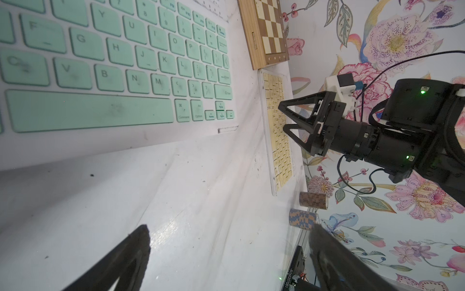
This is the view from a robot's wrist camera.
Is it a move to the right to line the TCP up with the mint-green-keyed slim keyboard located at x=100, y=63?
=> No.
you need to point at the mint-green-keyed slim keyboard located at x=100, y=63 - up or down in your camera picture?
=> Up.
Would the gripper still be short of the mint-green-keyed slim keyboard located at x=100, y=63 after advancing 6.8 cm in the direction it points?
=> No.
